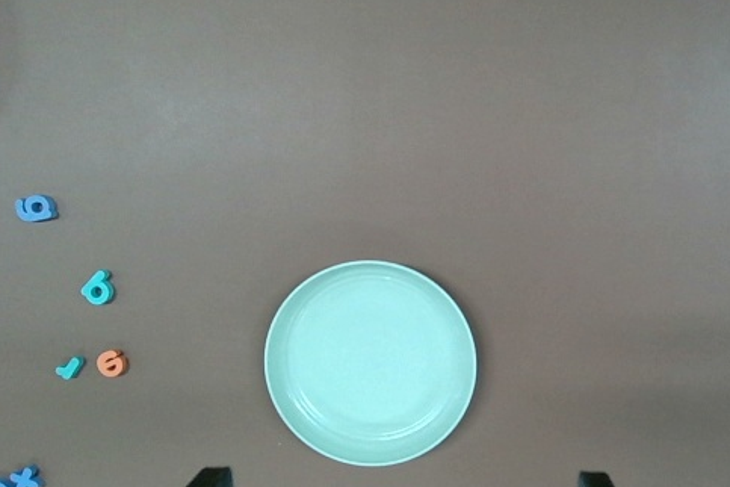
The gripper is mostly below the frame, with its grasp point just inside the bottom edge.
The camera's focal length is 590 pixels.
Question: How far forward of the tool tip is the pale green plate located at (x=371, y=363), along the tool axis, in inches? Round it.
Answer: roughly 16 in

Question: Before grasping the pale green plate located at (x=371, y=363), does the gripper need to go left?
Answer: yes

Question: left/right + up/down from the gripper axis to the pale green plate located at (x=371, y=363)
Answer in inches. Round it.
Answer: left by 2 in, down by 3 in

